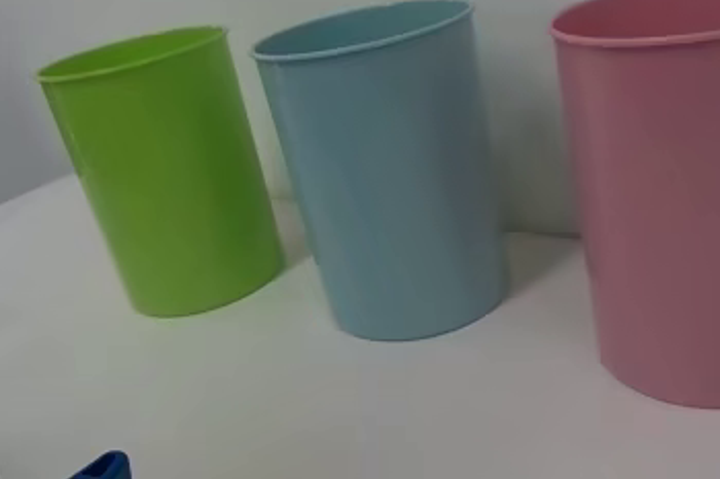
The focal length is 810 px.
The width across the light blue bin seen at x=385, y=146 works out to 0.14 meters.
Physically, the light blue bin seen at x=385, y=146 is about 0.27 meters in length.
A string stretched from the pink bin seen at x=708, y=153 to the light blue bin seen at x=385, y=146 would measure 0.21 meters.
